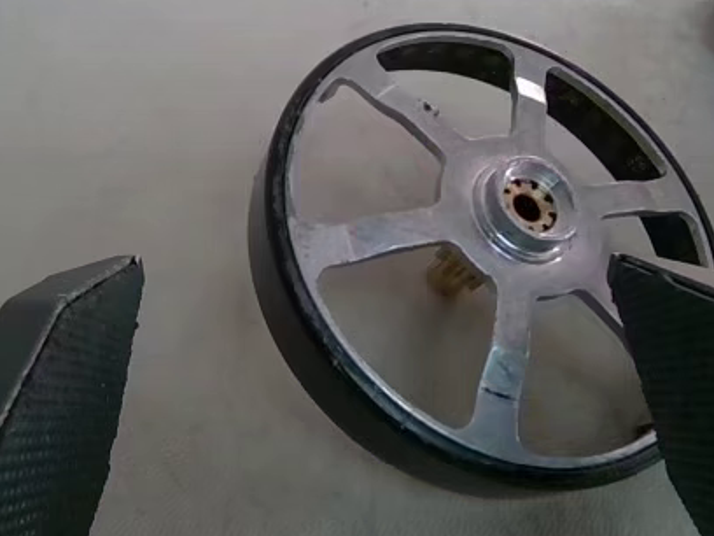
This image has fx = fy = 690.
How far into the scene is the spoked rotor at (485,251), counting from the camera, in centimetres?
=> 11.8 cm
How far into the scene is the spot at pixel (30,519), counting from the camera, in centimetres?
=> 6.3 cm
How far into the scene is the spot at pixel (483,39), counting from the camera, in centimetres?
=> 13.9 cm
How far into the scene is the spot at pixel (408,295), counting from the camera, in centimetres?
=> 13.7 cm
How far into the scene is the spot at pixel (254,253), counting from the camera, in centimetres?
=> 11.2 cm
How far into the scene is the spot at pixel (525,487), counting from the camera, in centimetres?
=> 10.1 cm
